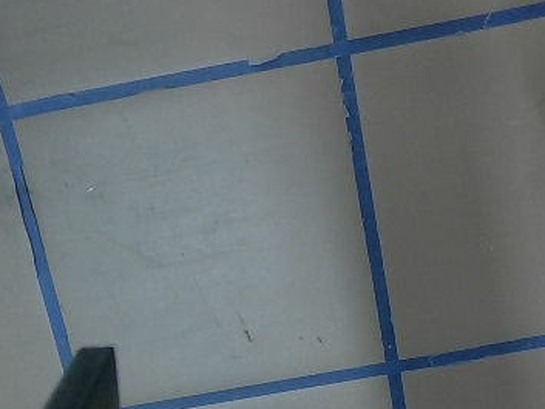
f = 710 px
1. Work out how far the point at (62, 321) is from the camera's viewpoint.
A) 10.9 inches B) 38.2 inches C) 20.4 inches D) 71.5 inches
C)
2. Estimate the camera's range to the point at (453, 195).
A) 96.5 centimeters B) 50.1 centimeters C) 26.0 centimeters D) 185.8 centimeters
B)
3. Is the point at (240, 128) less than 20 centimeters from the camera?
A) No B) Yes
A)
